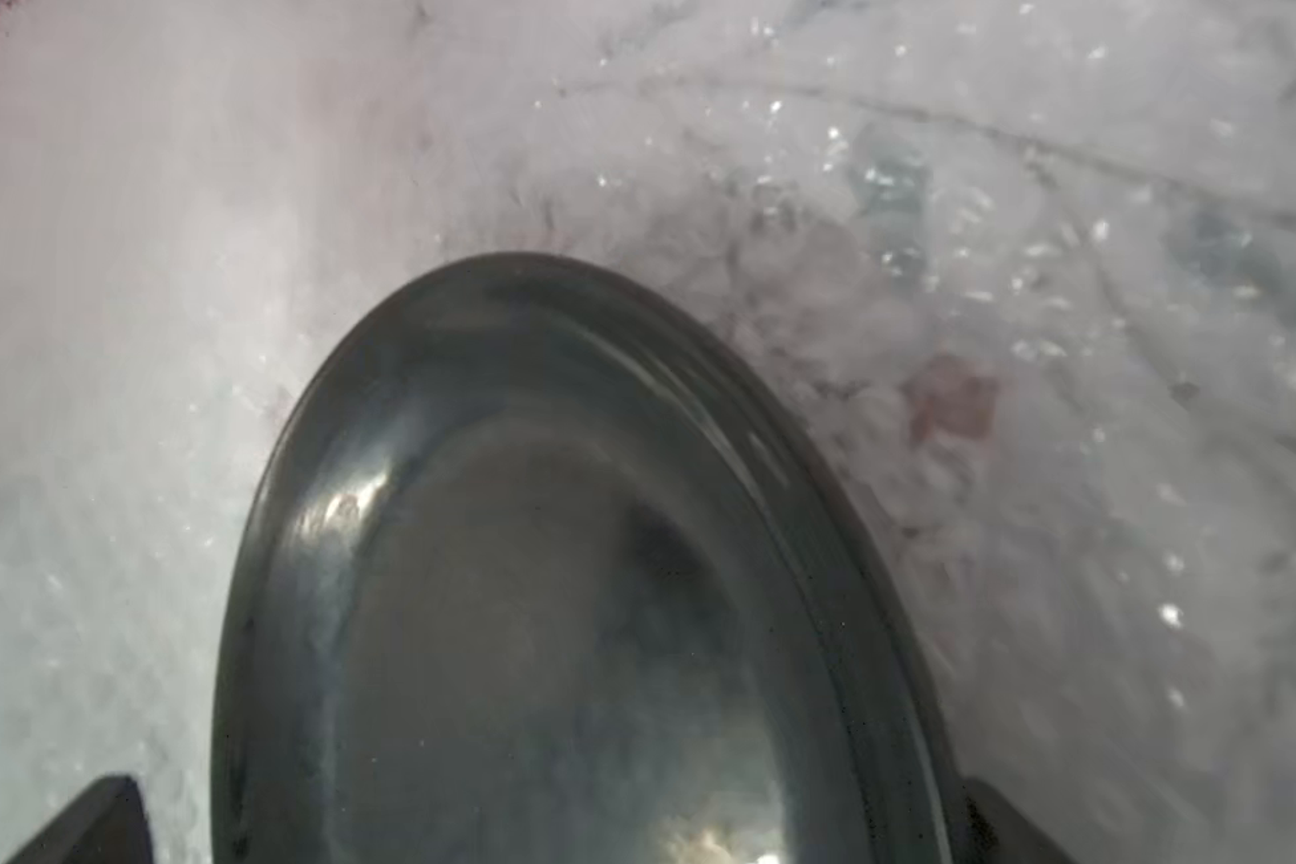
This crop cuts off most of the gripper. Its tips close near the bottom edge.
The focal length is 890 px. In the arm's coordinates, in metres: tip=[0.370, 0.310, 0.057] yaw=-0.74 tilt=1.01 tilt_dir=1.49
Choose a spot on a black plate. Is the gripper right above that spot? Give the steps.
Black plate: at (591, 812)
Where the gripper would land: (692, 801)
Gap right in the picture ~ -0.017 m
Gap up in the picture ~ -0.003 m
Picture right, in the arm's axes = (cos(yaw), sin(yaw)) = (cos(-0.74), sin(-0.74)) = (0.738, -0.674)
Picture up, in the arm's axes = (-sin(yaw), cos(yaw)) = (0.674, 0.738)
Move = gap right * picture right + gap up * picture up = -0.017 * (0.738, -0.674) + (-0.003) * (0.674, 0.738) = (-0.015, 0.009) m
Goal = tip + move = (0.370, 0.310) + (-0.015, 0.009) = (0.355, 0.319) m
Length of the move = sqrt((-0.015)**2 + 0.009**2) = 0.017 m
Lined up (within 0.02 m)? 0.017 < 0.02, so yes
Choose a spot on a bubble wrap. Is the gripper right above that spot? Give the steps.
Bubble wrap: at (1210, 126)
Where the gripper would land: (692, 801)
Gap right in the picture ~ 0.063 m
Gap up in the picture ~ 0.071 m
Picture right, in the arm's axes = (cos(yaw), sin(yaw)) = (cos(-0.74), sin(-0.74)) = (0.738, -0.674)
Picture up, in the arm's axes = (-sin(yaw), cos(yaw)) = (0.674, 0.738)
Move = gap right * picture right + gap up * picture up = 0.063 * (0.738, -0.674) + 0.071 * (0.674, 0.738) = (0.094, 0.010) m
Goal = tip + move = (0.370, 0.310) + (0.094, 0.010) = (0.464, 0.320) m
Length of the move = sqrt(0.094**2 + 0.010**2) = 0.095 m
Lined up (within 0.02 m)? 0.095 >= 0.02, so no
